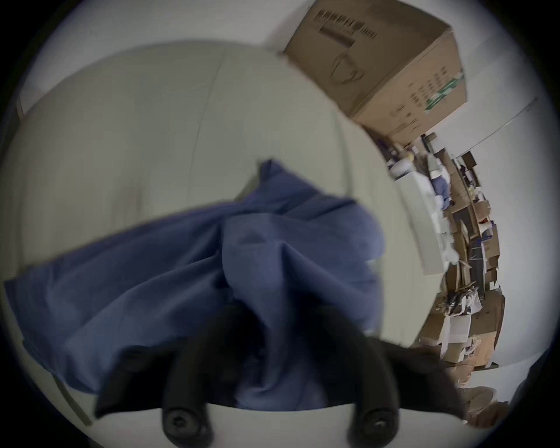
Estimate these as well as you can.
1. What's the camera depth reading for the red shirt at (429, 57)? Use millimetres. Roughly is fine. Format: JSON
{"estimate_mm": null}
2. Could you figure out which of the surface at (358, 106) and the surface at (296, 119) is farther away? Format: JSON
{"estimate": "surface at (358, 106)"}
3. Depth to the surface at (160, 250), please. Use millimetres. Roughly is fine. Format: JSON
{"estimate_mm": 114}
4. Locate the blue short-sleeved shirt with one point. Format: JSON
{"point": [187, 272]}
